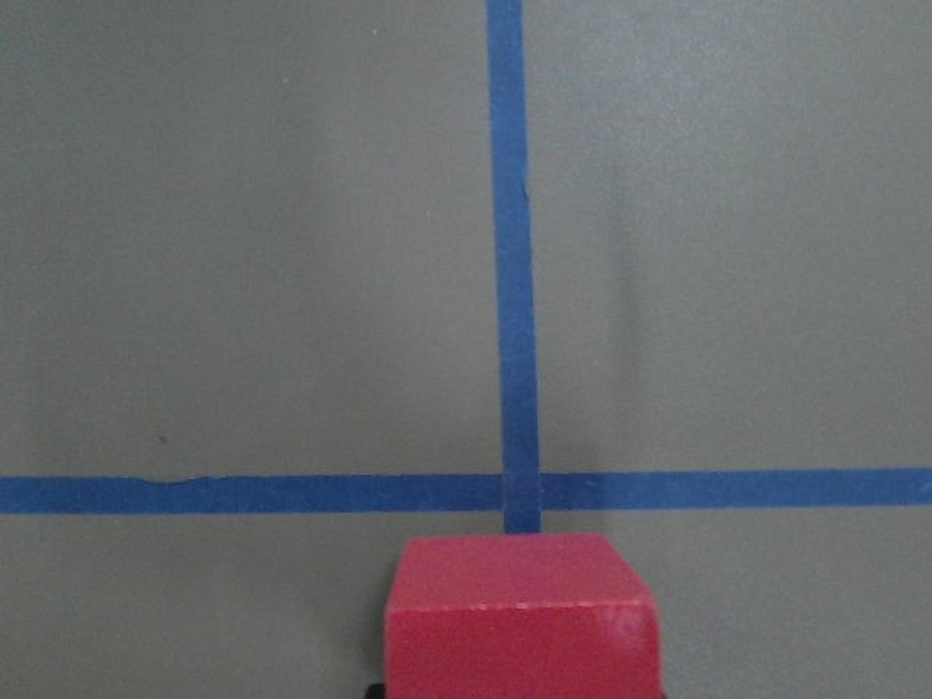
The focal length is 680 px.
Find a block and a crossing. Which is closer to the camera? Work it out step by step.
Block: at (522, 612), depth ≈ 12.5 cm
Crossing: at (507, 492), depth ≈ 18.4 cm
Depths: 12.5 < 18.4
Closer: block
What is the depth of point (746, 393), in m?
0.185
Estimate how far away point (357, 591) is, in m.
0.182
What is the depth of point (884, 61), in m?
0.191
